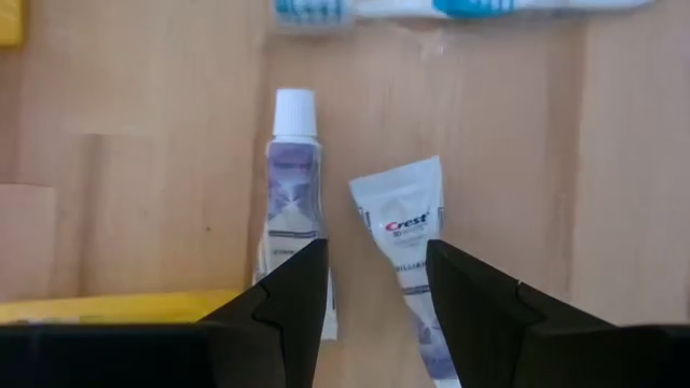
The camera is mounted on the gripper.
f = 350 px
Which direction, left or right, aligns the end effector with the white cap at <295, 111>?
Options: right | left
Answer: left
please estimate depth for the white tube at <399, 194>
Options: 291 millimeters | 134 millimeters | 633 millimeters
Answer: 134 millimeters
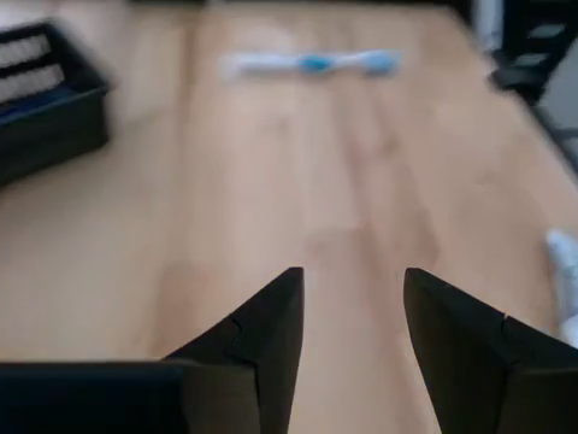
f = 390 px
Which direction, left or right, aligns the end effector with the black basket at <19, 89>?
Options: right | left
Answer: left
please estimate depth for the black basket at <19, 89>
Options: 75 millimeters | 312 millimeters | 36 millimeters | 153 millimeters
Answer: 312 millimeters
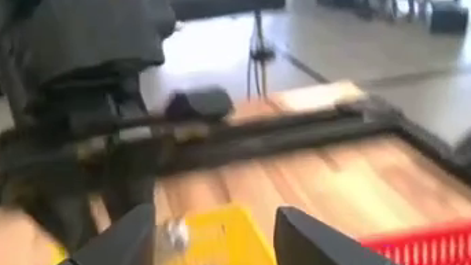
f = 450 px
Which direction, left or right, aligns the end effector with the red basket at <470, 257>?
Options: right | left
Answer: right
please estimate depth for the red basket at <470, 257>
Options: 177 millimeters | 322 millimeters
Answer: 322 millimeters
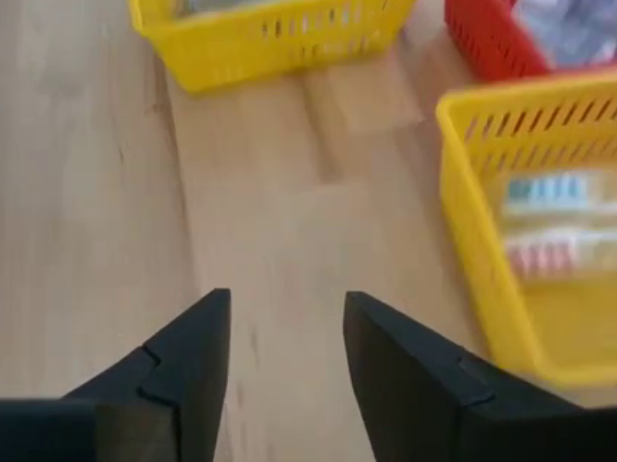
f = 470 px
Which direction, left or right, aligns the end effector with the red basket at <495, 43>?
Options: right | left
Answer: right
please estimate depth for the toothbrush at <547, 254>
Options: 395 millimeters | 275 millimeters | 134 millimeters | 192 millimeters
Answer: 192 millimeters
